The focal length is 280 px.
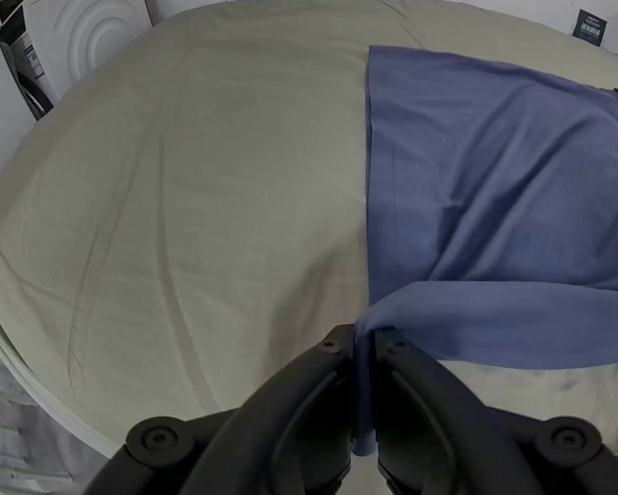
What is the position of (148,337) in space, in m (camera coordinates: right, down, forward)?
(-0.118, 0.067, 0.179)

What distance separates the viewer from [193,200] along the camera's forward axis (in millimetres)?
234

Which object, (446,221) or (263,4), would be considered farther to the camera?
(263,4)

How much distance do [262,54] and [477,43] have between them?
404 millimetres

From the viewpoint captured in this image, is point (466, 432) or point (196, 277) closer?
point (466, 432)

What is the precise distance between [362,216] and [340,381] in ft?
0.457

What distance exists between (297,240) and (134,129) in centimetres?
29.7

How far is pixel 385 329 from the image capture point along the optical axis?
0.110 m

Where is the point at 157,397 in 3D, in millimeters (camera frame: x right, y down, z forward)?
(-105, 103, 157)

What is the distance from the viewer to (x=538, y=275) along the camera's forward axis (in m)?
0.153

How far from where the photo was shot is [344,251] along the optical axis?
7.55 inches

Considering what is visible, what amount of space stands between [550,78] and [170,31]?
91.0cm

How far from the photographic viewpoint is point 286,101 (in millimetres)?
288

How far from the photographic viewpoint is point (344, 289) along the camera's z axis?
17.9 centimetres

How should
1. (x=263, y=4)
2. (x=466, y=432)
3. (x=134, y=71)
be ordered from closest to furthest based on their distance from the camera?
(x=466, y=432) < (x=134, y=71) < (x=263, y=4)

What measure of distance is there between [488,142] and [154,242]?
1.065ft

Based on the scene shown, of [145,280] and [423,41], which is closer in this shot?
[145,280]

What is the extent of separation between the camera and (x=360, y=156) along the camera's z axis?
0.765 feet

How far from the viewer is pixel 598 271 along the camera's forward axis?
139 mm

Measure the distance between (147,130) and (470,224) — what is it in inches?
14.87

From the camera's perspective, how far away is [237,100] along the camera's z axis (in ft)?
1.001

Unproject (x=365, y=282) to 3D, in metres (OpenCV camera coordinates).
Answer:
(0.036, 0.023, 0.179)

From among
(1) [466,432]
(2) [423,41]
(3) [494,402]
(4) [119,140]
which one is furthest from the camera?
(2) [423,41]
